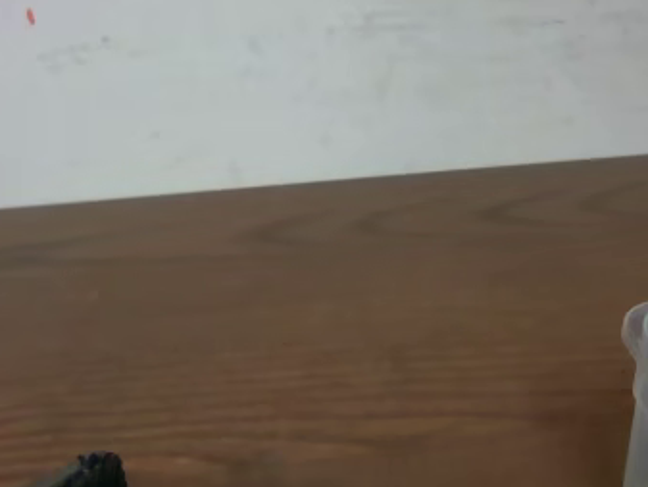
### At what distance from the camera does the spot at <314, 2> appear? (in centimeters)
About 53.4 cm

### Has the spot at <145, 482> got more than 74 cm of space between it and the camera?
No

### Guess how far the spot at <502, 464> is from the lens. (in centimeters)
About 29.6 cm

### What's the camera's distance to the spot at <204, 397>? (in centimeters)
About 36.7 cm

